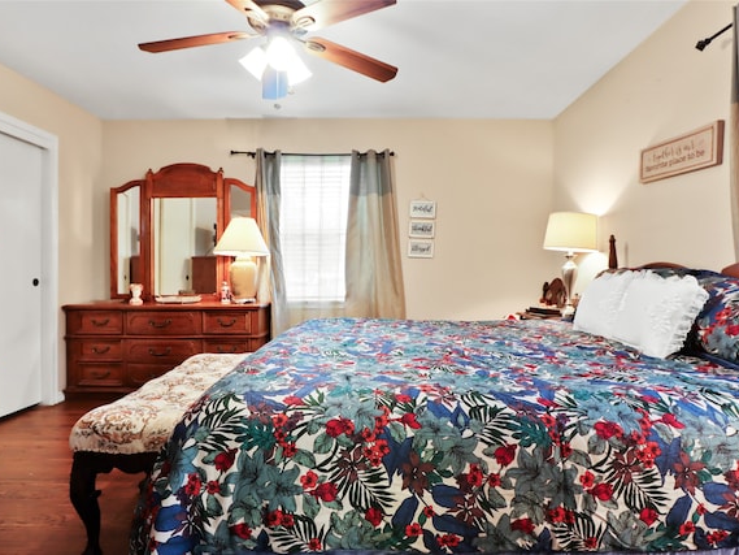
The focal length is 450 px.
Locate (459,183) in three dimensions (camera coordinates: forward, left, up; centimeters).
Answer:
(409, -81, 84)

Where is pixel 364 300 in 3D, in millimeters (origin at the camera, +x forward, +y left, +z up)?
(4034, 44, -208)

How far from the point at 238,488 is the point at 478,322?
1841mm

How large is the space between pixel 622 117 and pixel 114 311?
3975 mm

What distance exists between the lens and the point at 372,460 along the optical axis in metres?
1.01

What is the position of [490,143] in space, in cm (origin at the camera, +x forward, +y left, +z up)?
(406, -109, 120)

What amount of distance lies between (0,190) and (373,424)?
3.42m

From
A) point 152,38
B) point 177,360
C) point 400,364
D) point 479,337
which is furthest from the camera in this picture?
point 177,360

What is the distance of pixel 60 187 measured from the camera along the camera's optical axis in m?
3.63

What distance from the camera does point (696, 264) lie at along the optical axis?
226 cm

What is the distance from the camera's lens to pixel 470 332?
2.18 metres

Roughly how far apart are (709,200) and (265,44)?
2.43m

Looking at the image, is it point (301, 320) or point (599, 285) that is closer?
point (599, 285)

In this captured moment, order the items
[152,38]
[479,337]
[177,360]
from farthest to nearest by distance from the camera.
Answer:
[177,360] → [152,38] → [479,337]

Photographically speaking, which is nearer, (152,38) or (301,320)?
(152,38)

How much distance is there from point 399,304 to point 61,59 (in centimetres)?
297

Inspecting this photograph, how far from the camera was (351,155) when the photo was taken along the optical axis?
4.04 m

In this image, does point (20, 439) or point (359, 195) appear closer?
point (20, 439)

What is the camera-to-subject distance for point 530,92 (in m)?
3.45

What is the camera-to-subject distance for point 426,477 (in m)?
1.00

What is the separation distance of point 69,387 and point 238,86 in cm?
272

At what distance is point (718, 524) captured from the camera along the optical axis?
0.96 meters

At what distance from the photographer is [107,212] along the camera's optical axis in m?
4.15
